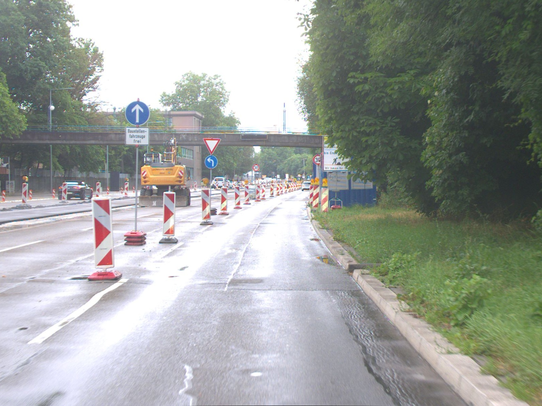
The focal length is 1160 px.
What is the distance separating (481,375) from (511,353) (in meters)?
0.50

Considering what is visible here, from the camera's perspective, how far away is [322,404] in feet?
26.2

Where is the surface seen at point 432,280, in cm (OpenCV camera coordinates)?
(197, 94, 1413)

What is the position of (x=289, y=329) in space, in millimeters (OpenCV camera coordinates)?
(191, 1286, 11838)

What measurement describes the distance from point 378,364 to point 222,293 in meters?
6.25

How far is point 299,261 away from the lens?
70.7ft

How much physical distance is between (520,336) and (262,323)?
410 centimetres

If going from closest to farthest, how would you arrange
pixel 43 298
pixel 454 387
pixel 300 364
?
pixel 454 387
pixel 300 364
pixel 43 298

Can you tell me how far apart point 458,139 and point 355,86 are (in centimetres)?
656

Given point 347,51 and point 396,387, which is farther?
point 347,51

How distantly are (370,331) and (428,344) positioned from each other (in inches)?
65.7

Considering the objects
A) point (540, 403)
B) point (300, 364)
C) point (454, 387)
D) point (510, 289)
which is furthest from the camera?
point (510, 289)

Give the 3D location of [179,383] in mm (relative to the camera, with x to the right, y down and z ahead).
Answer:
(-695, 1361, 8792)

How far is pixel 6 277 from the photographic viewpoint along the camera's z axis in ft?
57.1

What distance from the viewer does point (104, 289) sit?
51.9ft

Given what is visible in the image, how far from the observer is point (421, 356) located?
10.3m

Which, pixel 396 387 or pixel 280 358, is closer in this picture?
pixel 396 387

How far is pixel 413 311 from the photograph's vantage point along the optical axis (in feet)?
40.2

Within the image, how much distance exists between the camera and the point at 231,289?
16.3 metres

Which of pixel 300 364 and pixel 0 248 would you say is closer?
pixel 300 364

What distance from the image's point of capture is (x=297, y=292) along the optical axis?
1581 centimetres

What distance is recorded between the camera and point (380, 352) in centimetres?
1052

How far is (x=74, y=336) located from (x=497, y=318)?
406 centimetres
